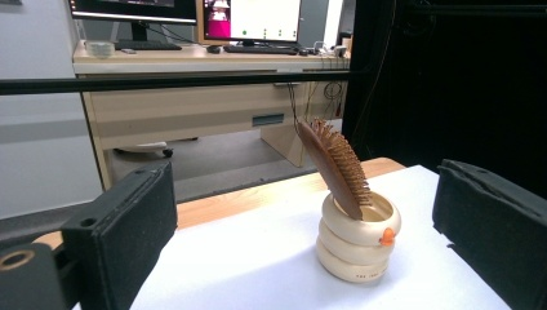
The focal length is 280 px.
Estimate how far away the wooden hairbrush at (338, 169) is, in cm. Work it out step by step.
Actual size ~ 4.2 cm
Opposite edges: (324, 178), (358, 159)
Size in the image = sqrt((358 - 324)**2 + (178 - 159)**2) = 39 px
Distance = focal length * actual size / size in the image = 280 * 4.2 / 39 = 30.2 cm
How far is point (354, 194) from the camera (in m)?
0.31
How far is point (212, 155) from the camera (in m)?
2.01
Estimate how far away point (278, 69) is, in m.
1.50
